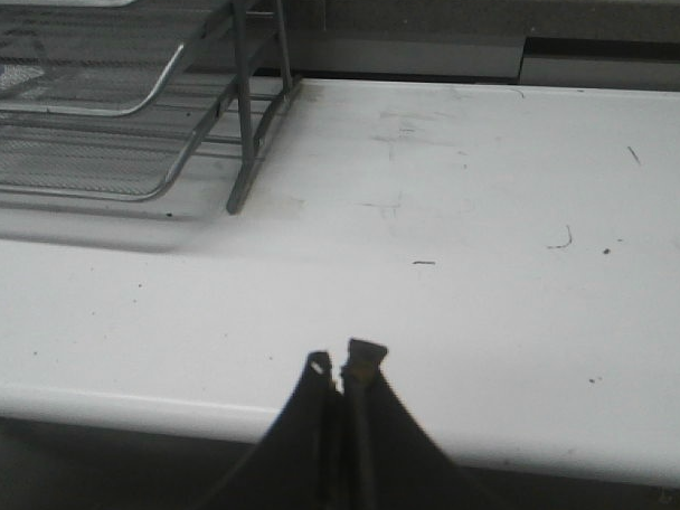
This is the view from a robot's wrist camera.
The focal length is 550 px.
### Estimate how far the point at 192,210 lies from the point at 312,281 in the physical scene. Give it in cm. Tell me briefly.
12.9 centimetres or so.

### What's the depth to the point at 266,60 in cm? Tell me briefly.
The depth is 58.7 centimetres.

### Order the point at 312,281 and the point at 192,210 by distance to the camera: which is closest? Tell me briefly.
That would be the point at 312,281.

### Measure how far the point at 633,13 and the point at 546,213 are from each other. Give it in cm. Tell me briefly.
Somewhere around 28.8 centimetres.

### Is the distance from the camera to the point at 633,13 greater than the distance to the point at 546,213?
yes

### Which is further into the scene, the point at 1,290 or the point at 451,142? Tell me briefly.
The point at 451,142 is further.

